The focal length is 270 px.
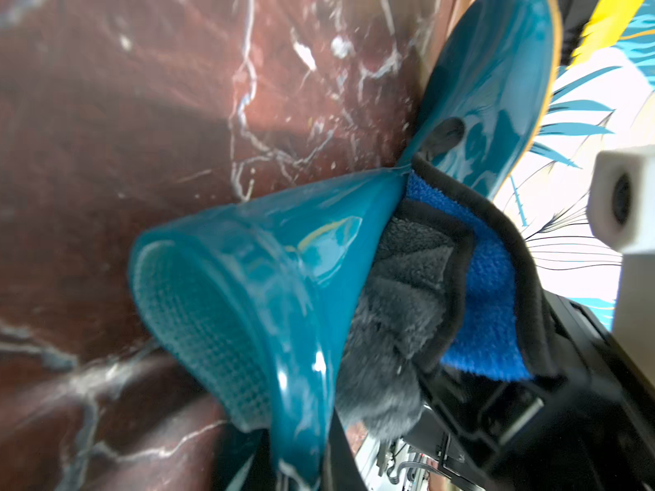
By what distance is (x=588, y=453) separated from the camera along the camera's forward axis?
0.108 m

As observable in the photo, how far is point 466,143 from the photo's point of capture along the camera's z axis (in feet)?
0.615

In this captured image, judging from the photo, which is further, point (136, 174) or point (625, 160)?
point (625, 160)

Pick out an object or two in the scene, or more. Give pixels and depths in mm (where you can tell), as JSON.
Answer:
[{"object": "cloth", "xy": [407, 297], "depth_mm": 122}, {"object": "dark teal boot", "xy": [270, 277]}]

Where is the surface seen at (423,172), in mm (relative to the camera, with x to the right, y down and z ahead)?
(49, -35, 148)

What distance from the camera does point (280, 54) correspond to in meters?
0.093

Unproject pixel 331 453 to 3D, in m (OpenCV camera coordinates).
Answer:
(0.001, 0.047, 0.067)

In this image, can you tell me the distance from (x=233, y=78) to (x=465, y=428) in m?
0.166

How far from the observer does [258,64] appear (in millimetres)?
86

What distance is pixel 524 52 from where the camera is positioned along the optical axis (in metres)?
0.175

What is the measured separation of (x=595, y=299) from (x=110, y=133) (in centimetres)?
81.9

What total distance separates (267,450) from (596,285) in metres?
0.777

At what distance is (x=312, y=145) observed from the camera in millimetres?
121

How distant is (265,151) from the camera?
96 millimetres

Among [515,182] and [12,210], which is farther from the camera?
[515,182]

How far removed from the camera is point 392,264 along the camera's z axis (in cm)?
13.8

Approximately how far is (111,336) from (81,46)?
0.059 m

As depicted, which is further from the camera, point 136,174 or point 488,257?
point 488,257
